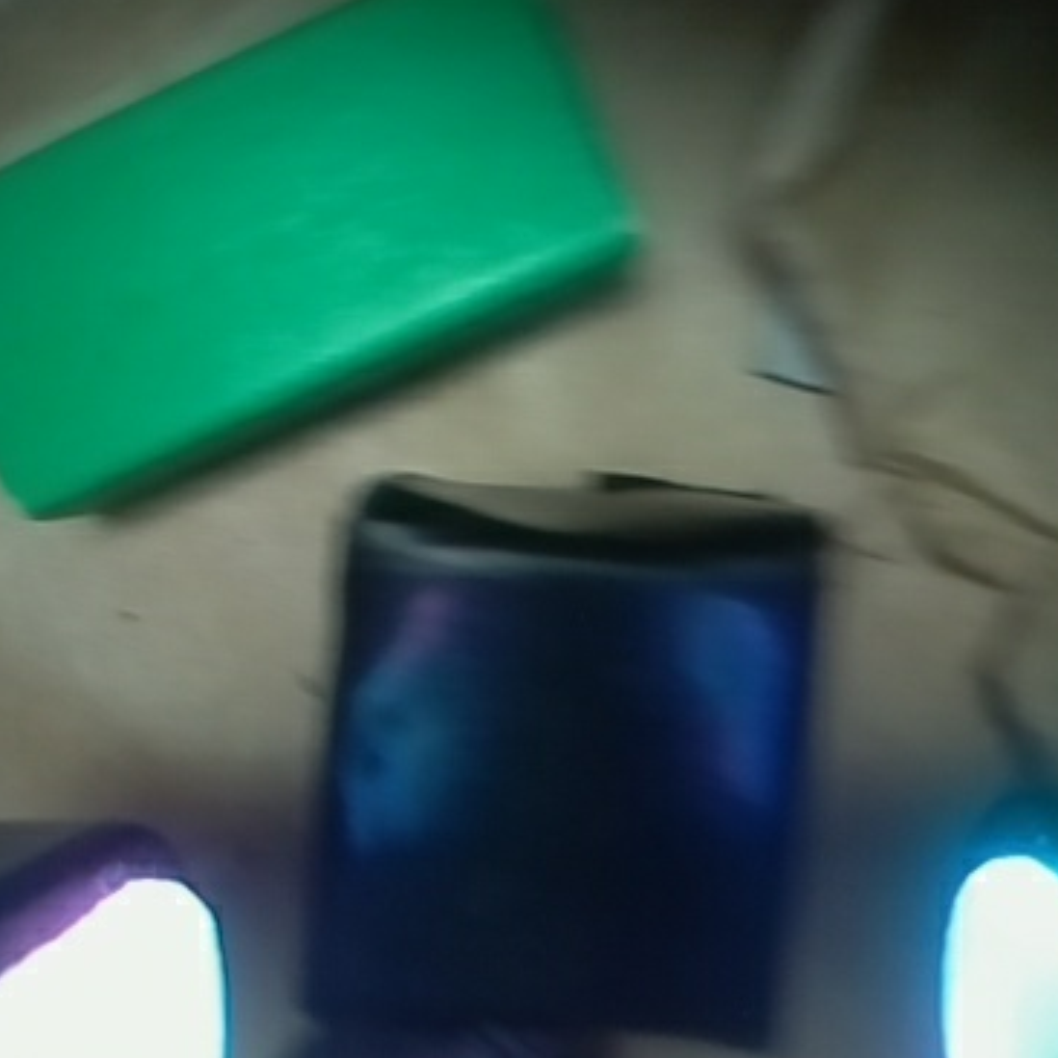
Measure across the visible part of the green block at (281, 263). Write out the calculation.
True size: about 3.0 cm
Endpoints: (198, 77), (342, 399)
Size in the image = sqrt((342 - 198)^2 + (399 - 77)^2) = 353 px
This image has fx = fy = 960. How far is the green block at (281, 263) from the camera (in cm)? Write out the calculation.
Depth = focal length * true size / size in the image = 960 * 3.0 / 353 = 8.2 cm
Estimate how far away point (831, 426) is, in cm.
9.4
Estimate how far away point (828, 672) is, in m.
0.096
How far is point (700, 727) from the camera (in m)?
0.079
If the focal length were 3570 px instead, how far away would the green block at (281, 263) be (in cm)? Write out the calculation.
Depth = focal length * true size / size in the image = 3570 * 3.0 / 353 = 30.3 cm
